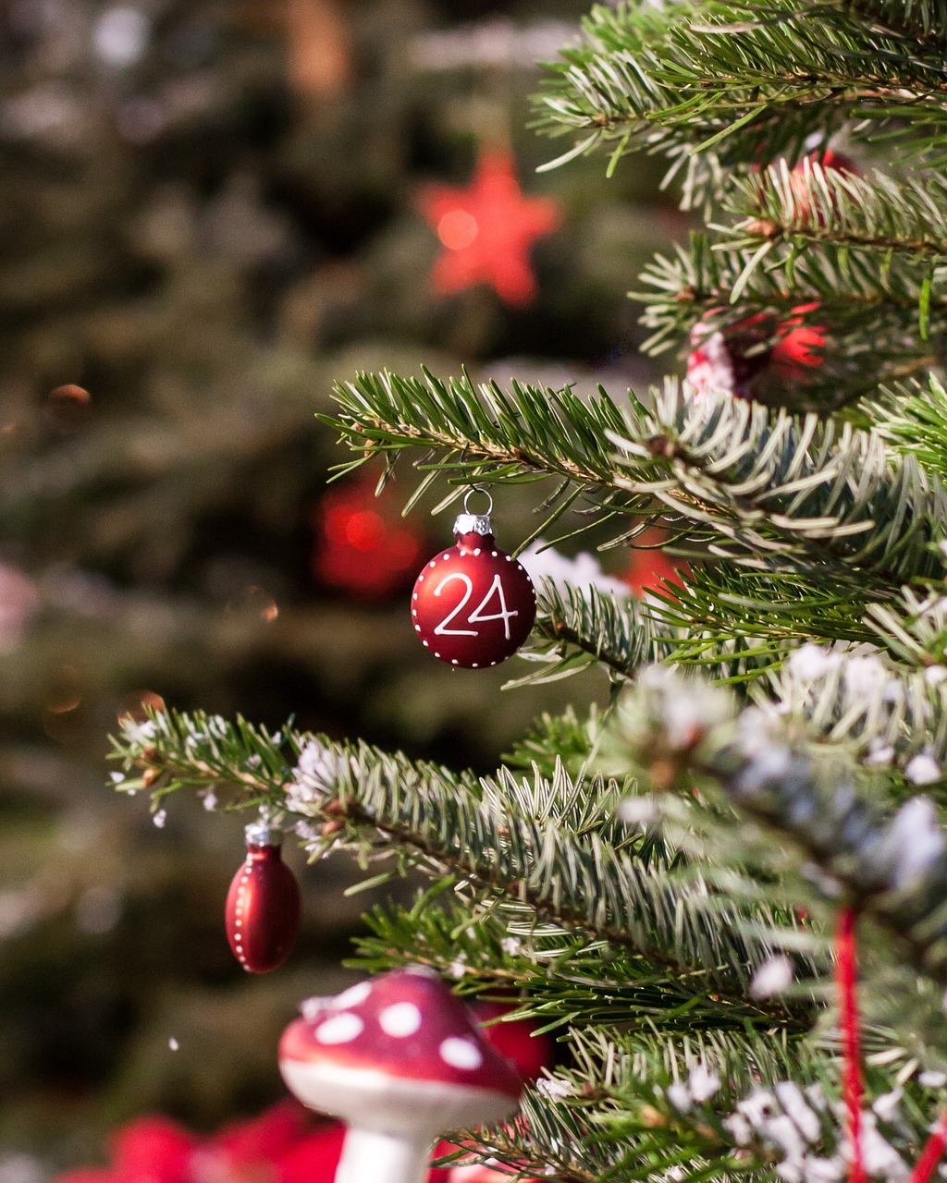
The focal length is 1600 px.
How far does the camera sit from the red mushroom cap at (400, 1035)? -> 426 mm.
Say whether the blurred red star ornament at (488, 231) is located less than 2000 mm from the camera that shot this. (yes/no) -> Yes.
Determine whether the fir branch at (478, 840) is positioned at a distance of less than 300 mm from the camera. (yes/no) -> No.
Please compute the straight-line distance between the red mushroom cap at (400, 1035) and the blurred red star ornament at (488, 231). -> 1077 mm.
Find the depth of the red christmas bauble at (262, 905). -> 507 mm.
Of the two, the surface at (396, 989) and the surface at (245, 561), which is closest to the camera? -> The surface at (396, 989).
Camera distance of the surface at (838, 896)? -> 333 mm.
